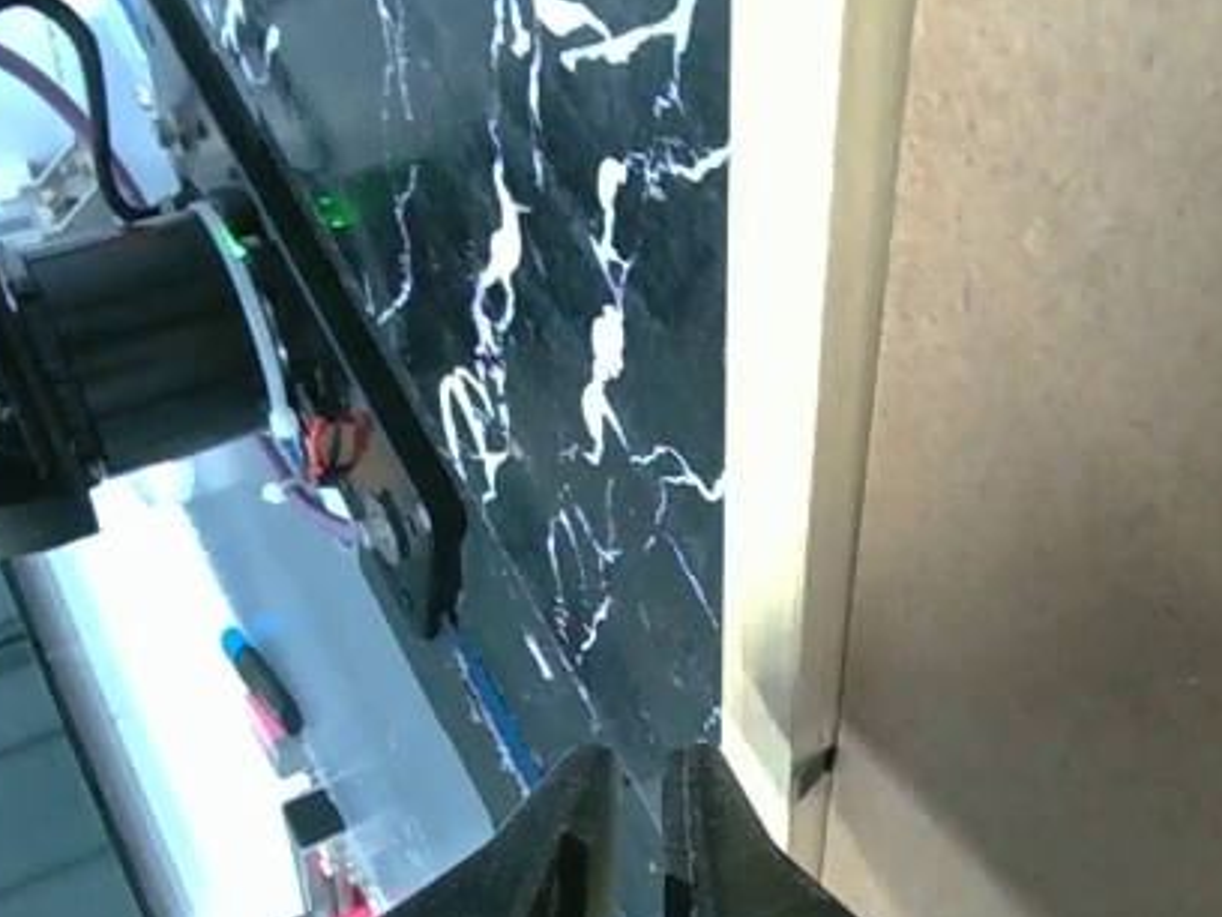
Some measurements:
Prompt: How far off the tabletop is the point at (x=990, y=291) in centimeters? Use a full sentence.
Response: Measured up from the tabletop, the point at (x=990, y=291) is at 0.0 centimetres.

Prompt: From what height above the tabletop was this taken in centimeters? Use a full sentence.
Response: The lens's height over the tabletop is 7.5 centimetres.

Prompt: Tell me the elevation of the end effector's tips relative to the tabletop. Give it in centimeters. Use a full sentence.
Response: The fingertips are 2.9 centimetres off the tabletop.

